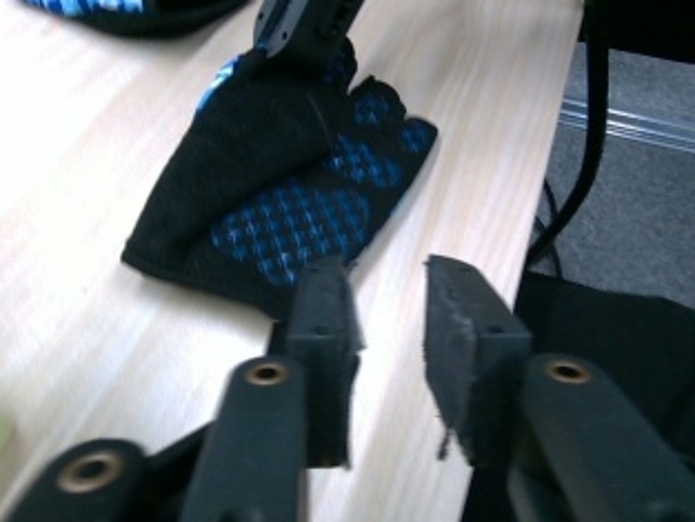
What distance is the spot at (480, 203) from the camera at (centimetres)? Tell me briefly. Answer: Approximately 18.2 centimeters.
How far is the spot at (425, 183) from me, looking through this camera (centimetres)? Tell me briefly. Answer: It's roughly 18.8 centimeters from the lens.
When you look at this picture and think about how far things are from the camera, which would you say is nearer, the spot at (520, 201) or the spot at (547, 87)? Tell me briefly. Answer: That would be the spot at (520, 201).
